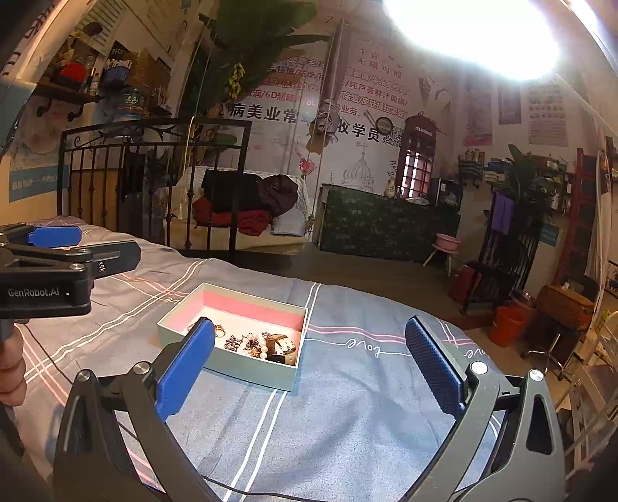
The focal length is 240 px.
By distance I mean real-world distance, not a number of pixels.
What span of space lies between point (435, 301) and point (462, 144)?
8.217 ft

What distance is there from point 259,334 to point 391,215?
8.485ft

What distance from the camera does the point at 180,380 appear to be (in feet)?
0.226

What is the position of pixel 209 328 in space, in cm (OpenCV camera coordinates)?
(-4.6, 3.7, 10.1)

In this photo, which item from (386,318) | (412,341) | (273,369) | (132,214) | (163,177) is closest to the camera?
(412,341)

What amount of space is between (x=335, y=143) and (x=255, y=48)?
1.541 meters

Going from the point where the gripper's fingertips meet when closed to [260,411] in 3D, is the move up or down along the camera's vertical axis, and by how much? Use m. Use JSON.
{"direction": "down", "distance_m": 0.158}

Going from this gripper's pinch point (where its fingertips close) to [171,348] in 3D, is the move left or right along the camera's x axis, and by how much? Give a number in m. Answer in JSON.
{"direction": "left", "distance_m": 0.054}

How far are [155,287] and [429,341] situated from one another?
0.549m

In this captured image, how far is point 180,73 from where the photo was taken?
6.231 feet

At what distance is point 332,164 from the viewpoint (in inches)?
112.02

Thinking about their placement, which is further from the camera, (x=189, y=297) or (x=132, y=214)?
(x=132, y=214)

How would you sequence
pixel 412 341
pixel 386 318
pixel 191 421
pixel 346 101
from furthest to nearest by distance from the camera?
1. pixel 346 101
2. pixel 386 318
3. pixel 191 421
4. pixel 412 341

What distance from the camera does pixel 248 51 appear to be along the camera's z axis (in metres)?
1.714

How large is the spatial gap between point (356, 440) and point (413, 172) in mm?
3345

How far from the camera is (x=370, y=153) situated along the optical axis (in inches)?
112.76

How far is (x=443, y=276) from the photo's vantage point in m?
2.475

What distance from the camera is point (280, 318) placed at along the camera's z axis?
1.352 ft

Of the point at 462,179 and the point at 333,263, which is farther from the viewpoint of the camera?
the point at 462,179

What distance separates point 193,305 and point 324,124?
252.9 centimetres

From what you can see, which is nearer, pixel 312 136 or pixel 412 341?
pixel 412 341

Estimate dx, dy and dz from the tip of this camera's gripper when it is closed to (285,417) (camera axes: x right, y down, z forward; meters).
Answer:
(-0.028, 0.162, 0.099)

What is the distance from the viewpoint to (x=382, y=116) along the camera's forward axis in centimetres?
272.2

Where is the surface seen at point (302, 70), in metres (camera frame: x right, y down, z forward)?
(-0.069, -2.258, 2.392)

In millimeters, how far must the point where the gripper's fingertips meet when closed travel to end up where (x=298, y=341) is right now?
281

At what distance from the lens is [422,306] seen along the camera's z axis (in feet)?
5.603

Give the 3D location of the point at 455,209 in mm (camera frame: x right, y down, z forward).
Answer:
(2111, -572, 2892)
